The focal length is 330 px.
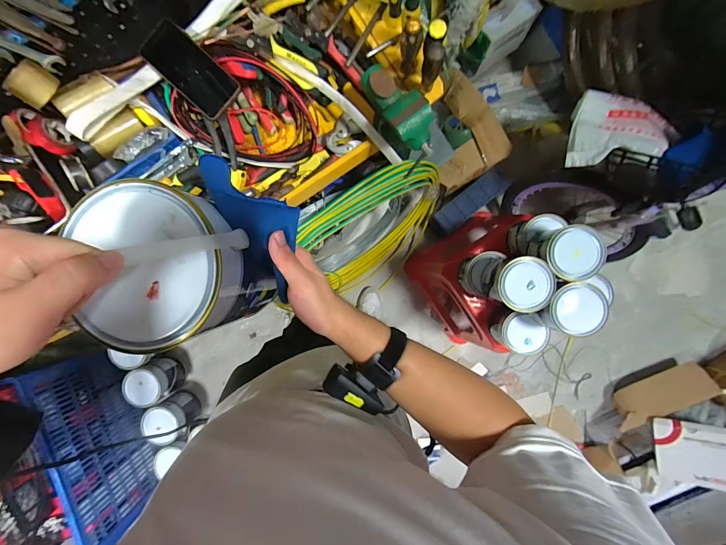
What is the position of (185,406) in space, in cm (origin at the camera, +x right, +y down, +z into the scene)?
(-69.2, 52.4, 127.1)

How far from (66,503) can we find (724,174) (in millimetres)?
1876

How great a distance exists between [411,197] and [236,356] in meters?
0.974

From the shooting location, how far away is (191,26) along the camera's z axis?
522mm

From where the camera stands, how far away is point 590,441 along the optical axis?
117.1 cm

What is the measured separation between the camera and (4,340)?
0.544 feet

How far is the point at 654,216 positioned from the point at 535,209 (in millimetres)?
325

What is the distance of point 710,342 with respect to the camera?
3.601 feet

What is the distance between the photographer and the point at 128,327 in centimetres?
28.6

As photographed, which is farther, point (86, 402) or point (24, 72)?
point (86, 402)

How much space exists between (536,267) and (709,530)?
43.18 inches

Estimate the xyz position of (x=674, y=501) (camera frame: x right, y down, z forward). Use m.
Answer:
(0.999, 0.736, 1.046)

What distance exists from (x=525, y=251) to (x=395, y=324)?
67.9 centimetres

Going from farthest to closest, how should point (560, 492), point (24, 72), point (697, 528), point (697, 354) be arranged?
point (697, 354)
point (697, 528)
point (24, 72)
point (560, 492)

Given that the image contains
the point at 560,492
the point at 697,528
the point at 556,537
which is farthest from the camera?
the point at 697,528

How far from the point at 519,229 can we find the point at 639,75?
1.711 feet

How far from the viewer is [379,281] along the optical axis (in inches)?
50.48

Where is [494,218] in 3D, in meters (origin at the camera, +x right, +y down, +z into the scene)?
(0.488, -0.199, 1.210)

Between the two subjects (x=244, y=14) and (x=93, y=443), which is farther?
(x=93, y=443)

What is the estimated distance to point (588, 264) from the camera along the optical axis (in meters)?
0.603

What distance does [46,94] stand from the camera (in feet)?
1.545

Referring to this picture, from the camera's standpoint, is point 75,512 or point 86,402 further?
point 86,402

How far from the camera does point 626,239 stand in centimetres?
93.1
